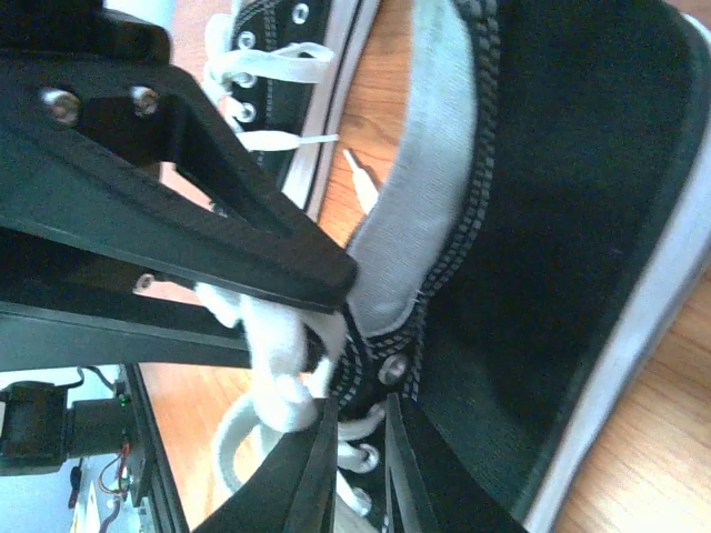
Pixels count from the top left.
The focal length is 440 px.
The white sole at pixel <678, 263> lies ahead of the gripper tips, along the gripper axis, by 0.011 metres.
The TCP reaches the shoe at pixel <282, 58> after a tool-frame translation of 0.035 metres left, 0.072 metres up and 0.133 metres forward.
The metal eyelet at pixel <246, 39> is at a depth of 0.219 metres.
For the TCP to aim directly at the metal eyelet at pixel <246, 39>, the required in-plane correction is 0.060 metres left and 0.080 metres up.
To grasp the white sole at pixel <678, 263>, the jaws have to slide right.
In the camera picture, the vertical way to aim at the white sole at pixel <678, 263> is up.
